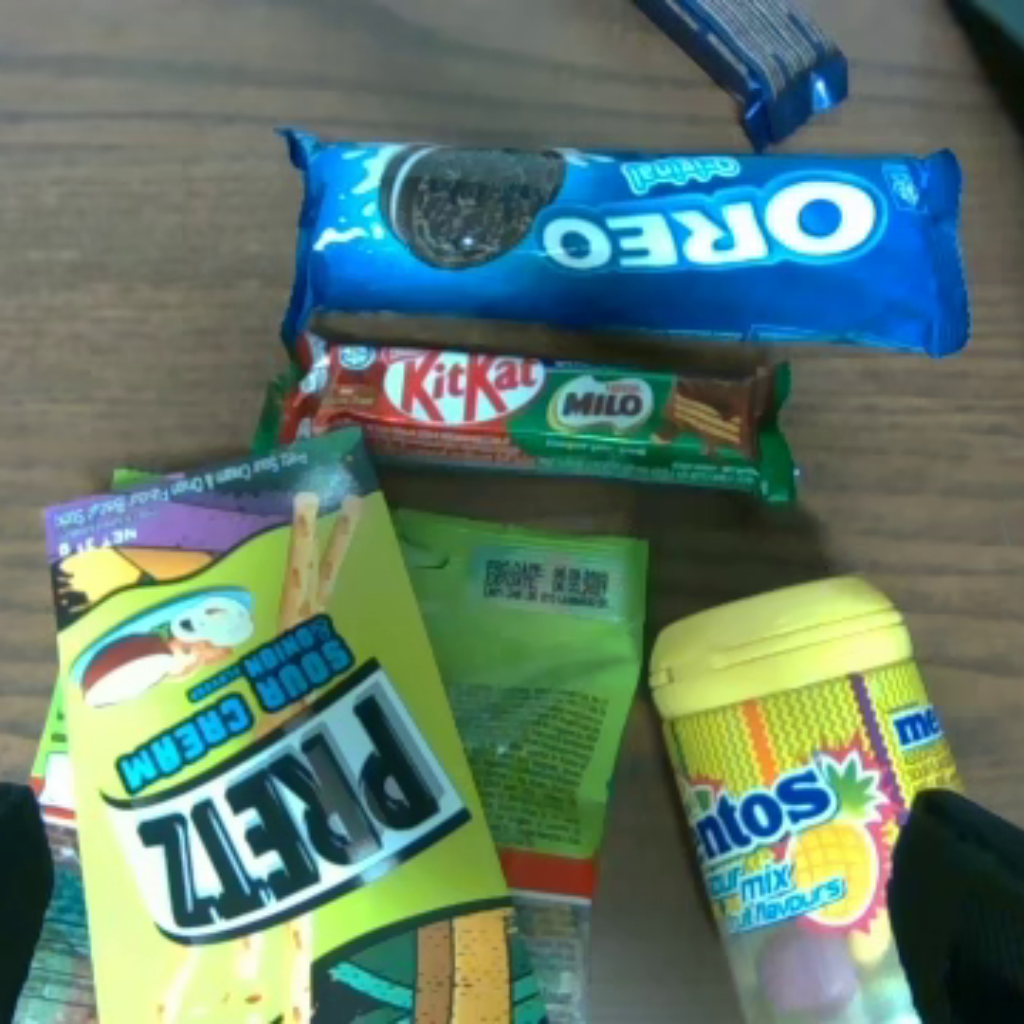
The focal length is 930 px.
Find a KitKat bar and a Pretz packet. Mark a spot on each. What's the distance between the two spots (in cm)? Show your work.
KitKat bar: pixel (465, 411), depth ≈ 23.5 cm
Pretz packet: pixel (294, 883), depth ≈ 17.9 cm
Gap across the image ≈ 10.3 cm
Depth gap = 23.5 − 17.9 = 5.6 cm
Total distance = √(gap across the image² + depth gap²) = √(10.3² + 5.6²) = 11.7 cm
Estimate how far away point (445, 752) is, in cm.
19.1
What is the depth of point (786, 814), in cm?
18.2
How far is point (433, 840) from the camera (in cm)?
18.2
